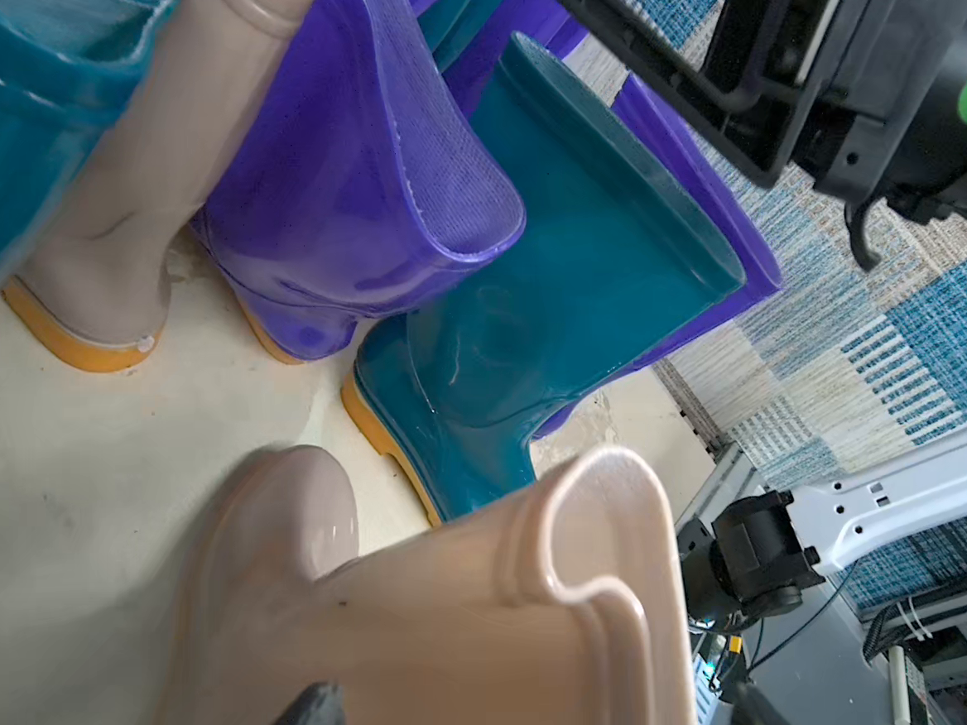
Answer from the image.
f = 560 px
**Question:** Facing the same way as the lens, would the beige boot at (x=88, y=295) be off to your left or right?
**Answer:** left

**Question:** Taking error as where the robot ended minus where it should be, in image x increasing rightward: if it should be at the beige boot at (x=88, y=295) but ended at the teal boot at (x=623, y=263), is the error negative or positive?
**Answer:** positive

